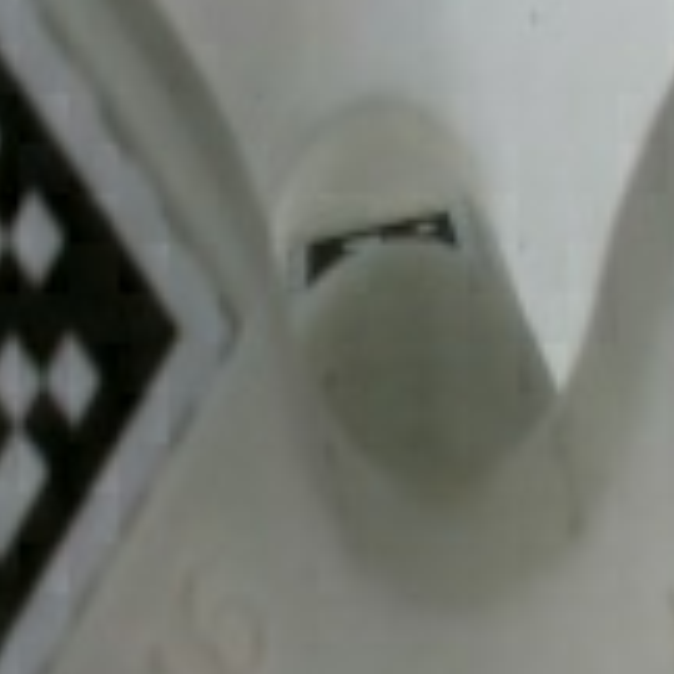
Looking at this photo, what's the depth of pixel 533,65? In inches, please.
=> 6.7 inches
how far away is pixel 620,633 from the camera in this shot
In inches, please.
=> 2.6 inches
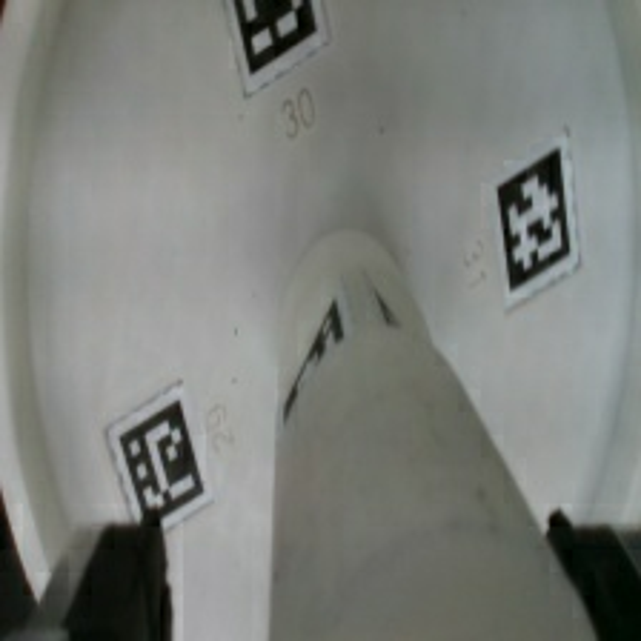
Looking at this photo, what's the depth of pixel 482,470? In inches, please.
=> 2.4 inches
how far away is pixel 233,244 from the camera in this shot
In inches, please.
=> 5.4 inches
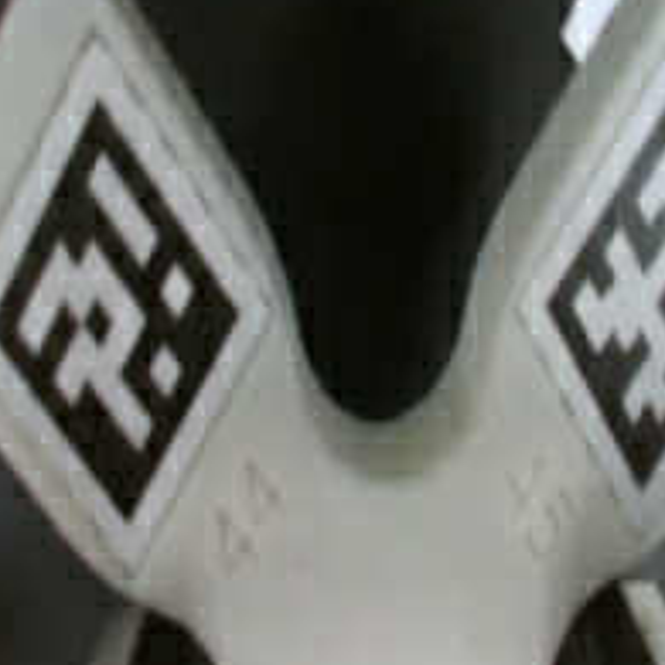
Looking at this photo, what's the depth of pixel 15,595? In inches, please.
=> 4.7 inches
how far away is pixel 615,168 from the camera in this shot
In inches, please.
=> 2.5 inches
